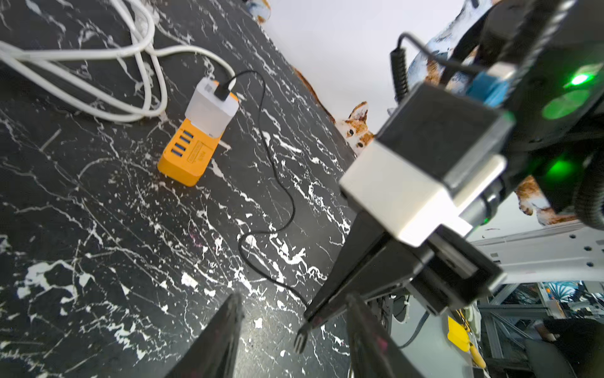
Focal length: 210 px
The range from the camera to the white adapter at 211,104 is 10.0 in.
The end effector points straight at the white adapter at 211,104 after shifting 3.9 in left and 2.1 in up.
